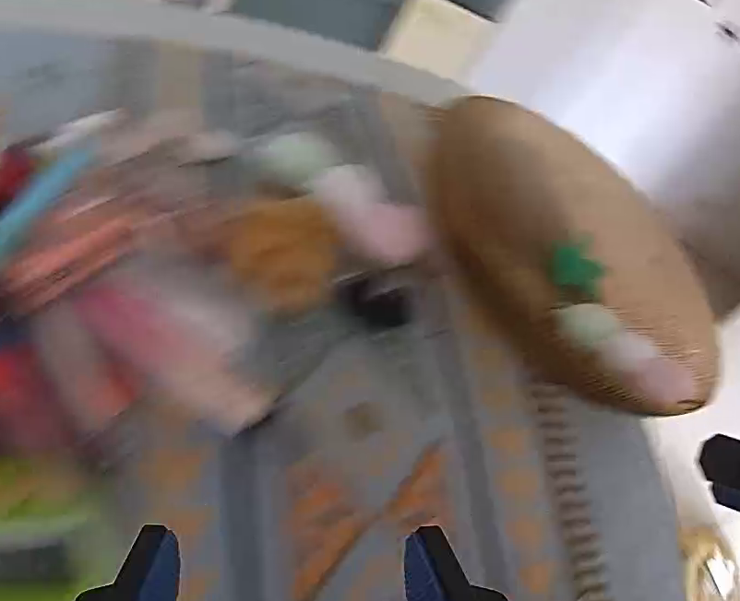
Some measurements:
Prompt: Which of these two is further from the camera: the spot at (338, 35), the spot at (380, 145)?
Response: spot at (338, 35)

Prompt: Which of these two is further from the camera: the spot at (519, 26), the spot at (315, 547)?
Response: spot at (519, 26)

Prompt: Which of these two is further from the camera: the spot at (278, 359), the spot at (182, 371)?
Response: spot at (278, 359)

